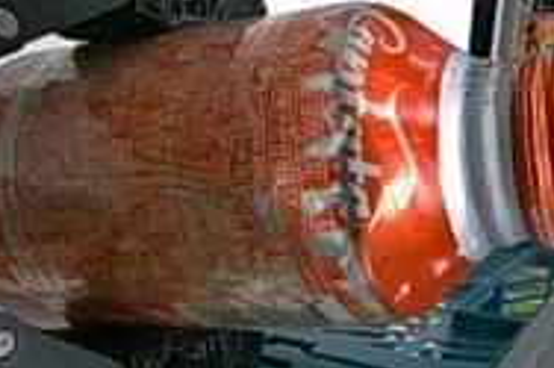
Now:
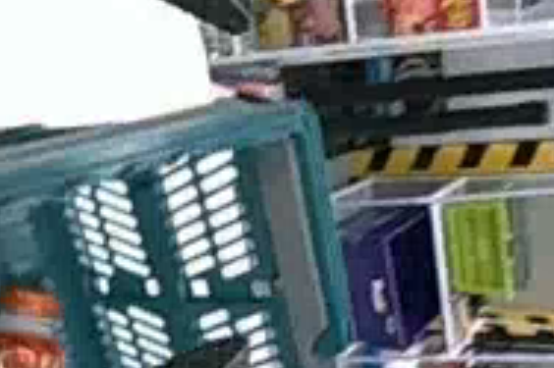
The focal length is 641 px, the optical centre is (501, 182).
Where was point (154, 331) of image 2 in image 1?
out of view
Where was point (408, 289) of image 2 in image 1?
out of view
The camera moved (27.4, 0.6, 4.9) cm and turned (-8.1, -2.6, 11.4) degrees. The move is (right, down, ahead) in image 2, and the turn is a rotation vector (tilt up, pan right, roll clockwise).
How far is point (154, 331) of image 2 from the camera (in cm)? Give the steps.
In image 1: out of view, so can't triangulate
Estimated depth ≈ 49.3 cm
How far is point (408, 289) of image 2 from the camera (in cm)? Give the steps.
In image 1: out of view, so can't triangulate
Estimated depth ≈ 205.8 cm
